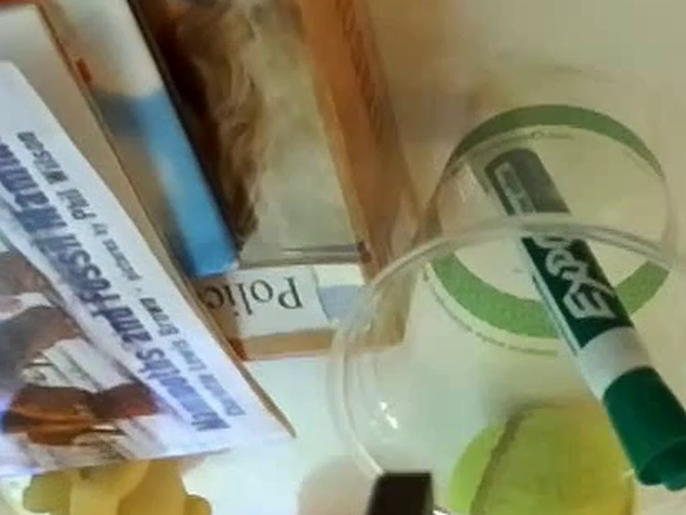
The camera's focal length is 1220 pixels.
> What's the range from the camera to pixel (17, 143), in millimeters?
approximately 278 millimeters
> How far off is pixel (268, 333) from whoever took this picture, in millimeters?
approximately 331 millimeters
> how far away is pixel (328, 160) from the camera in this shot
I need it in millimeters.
approximately 294 millimeters
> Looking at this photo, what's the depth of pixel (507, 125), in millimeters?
approximately 325 millimeters
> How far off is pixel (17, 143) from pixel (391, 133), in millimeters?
approximately 97 millimeters
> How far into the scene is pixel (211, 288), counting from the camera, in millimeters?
approximately 324 millimeters
